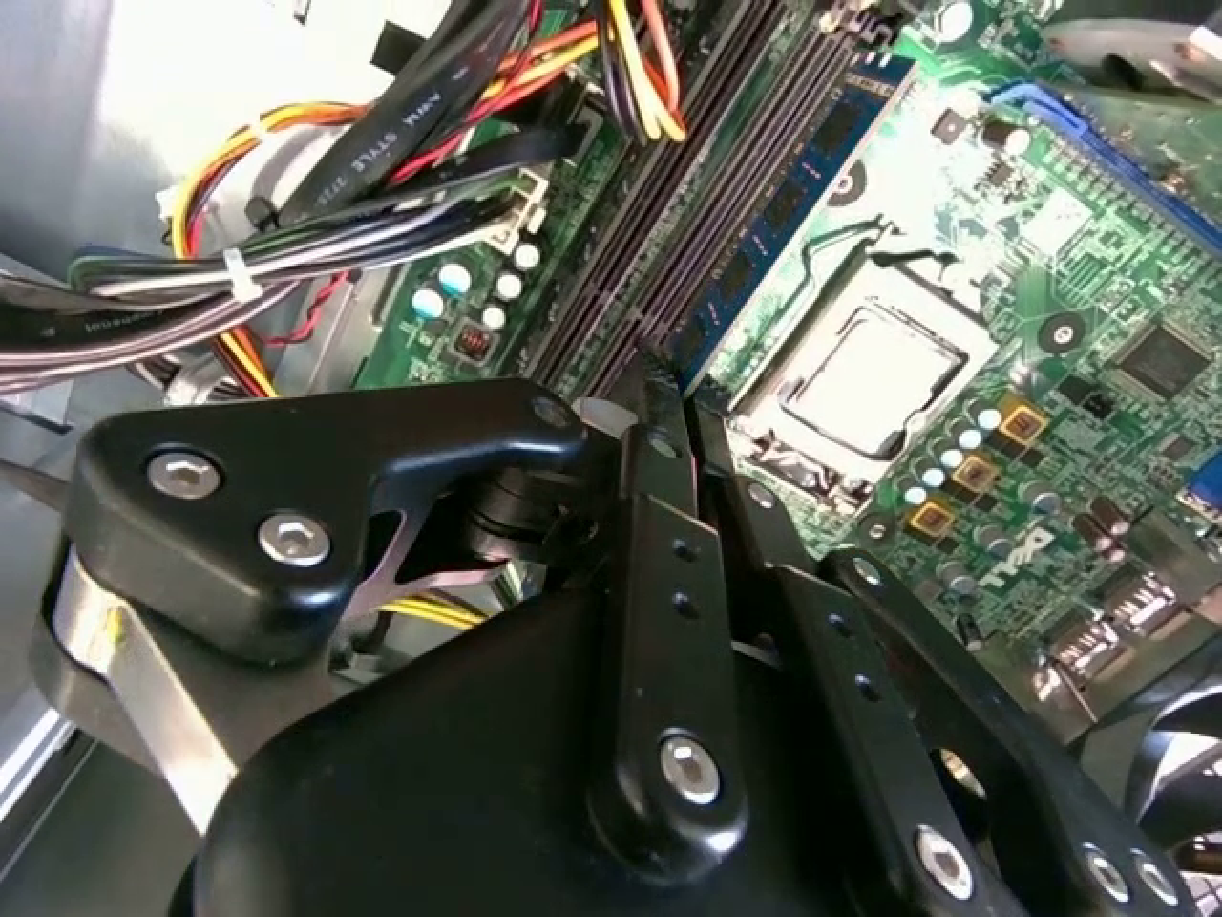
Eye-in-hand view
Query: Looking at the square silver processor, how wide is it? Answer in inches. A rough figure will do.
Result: 2
